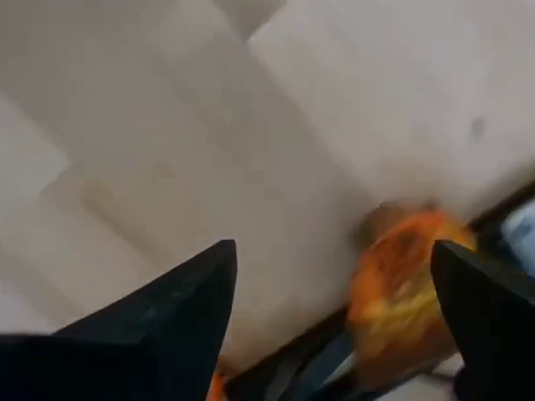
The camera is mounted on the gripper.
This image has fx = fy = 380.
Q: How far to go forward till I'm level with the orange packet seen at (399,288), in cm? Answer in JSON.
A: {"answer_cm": 6.7}
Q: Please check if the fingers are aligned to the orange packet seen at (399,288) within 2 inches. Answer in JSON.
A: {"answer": false}
